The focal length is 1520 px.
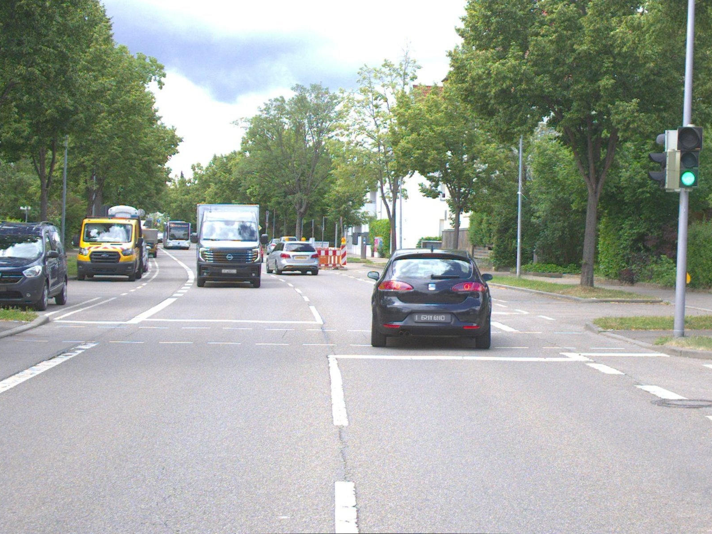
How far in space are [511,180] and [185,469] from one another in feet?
194

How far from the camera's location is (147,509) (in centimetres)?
883

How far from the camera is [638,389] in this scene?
655 inches

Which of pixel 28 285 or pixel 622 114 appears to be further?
pixel 622 114

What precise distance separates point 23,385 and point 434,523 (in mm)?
8456

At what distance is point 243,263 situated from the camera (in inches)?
1889

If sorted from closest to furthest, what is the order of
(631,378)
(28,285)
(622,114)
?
(631,378)
(28,285)
(622,114)

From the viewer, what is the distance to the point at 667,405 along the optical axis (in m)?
14.9

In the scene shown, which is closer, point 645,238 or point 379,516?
point 379,516

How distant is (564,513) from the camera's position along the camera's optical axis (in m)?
8.76

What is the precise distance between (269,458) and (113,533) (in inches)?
115

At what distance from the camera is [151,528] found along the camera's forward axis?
8.10 meters

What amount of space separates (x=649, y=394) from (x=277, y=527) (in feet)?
27.8

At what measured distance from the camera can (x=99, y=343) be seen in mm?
21991

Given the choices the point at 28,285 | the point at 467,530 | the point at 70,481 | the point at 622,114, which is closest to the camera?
the point at 467,530

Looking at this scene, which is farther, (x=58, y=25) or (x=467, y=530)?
(x=58, y=25)

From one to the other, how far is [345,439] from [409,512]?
3.21 m

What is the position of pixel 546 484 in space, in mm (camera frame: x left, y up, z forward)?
(-1232, -1403, 9871)

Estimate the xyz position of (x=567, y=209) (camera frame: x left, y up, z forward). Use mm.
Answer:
(-8384, 2249, 60348)

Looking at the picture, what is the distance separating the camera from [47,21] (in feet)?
116

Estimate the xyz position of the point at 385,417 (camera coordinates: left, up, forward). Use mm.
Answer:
(-256, -1316, 13407)

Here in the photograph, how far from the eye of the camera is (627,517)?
863cm

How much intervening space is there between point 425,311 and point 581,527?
12.6m
